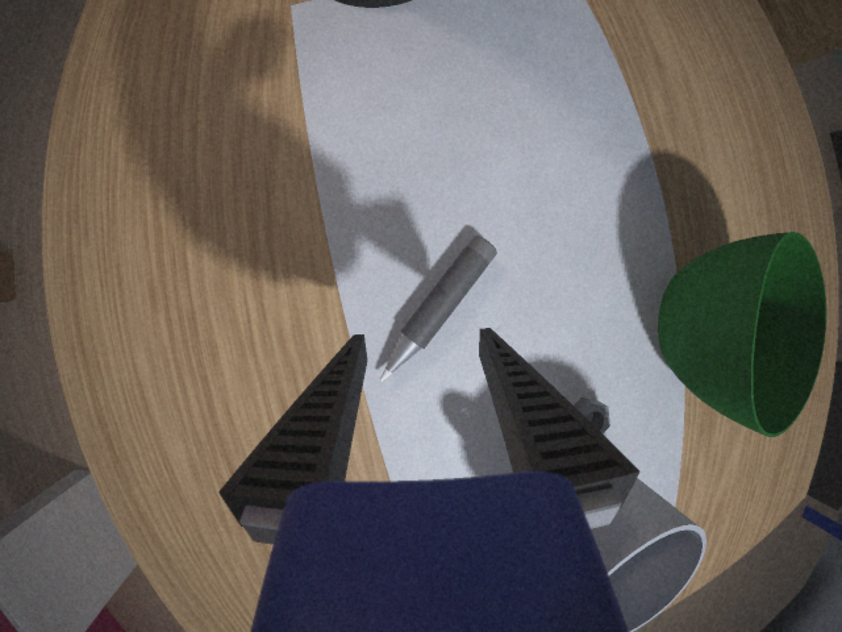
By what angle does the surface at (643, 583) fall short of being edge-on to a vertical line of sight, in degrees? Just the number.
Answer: 0
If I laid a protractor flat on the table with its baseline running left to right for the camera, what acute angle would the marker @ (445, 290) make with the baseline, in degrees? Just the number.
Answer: 52
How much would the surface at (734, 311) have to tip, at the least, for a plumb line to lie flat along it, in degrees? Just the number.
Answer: 2
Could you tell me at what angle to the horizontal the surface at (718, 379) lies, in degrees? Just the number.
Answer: 87
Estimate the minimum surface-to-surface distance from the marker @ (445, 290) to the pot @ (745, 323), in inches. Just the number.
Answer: 4.9
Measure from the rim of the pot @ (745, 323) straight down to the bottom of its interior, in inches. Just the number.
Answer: 3.5
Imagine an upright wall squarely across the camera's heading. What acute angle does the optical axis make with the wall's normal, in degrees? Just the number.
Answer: 83
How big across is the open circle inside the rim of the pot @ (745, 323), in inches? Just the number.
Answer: 4.7
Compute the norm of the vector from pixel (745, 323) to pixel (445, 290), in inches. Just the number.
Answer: 6.3
